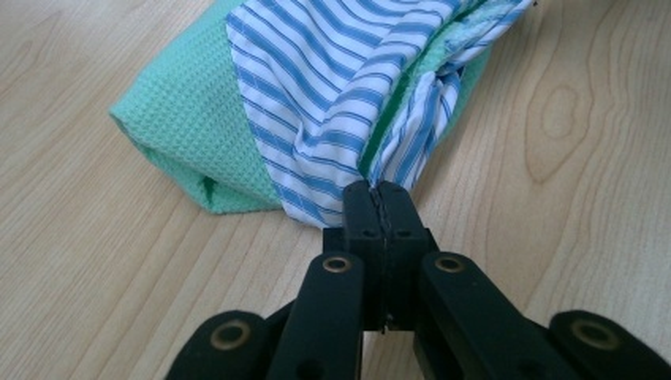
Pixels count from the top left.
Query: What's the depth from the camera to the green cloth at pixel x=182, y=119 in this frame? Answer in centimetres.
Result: 13 centimetres
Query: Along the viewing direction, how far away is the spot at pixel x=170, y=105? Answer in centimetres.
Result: 13 centimetres
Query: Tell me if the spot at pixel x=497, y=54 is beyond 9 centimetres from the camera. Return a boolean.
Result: true
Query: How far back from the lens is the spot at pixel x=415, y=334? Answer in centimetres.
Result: 8 centimetres
